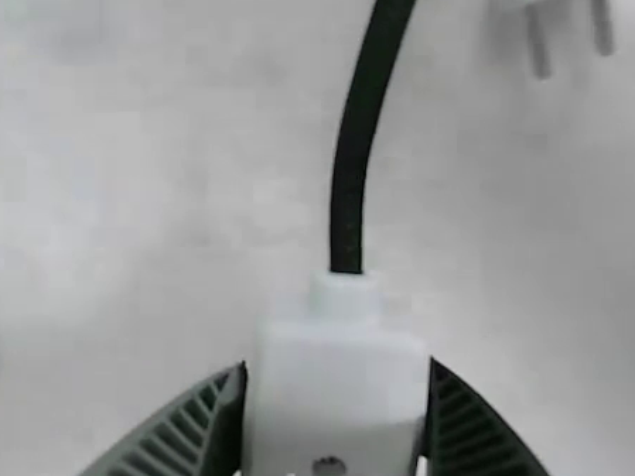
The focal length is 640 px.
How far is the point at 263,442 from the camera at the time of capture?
0.355 feet

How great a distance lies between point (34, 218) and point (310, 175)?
60 millimetres

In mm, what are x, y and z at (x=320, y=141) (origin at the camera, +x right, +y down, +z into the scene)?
(1, -20, 133)

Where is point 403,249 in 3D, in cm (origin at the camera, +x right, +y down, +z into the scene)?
(2.0, 0.3, 14.8)

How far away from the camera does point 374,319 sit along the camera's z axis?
11.0 centimetres

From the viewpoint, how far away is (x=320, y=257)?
0.479 feet

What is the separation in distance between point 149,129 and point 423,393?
0.07 m

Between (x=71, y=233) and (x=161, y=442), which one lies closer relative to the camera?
(x=161, y=442)

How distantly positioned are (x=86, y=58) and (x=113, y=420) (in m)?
0.09

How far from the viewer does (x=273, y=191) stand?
0.450 feet

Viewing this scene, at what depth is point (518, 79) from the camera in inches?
5.19

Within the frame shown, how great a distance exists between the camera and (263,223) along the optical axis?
141mm

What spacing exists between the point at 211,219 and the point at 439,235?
2.01 inches

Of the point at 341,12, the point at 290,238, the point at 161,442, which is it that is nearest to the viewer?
the point at 161,442

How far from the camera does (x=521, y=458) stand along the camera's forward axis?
98mm

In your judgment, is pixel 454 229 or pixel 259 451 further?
pixel 454 229

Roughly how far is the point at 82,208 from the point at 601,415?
0.480 feet

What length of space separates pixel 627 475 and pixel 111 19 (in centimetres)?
18.6

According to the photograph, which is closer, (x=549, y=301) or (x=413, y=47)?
(x=413, y=47)

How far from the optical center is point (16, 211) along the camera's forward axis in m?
0.13

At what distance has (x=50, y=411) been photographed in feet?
0.53

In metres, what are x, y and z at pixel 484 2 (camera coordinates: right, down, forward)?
(0.031, -0.044, 0.123)

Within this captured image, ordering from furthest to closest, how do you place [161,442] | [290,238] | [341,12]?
[290,238] > [341,12] > [161,442]
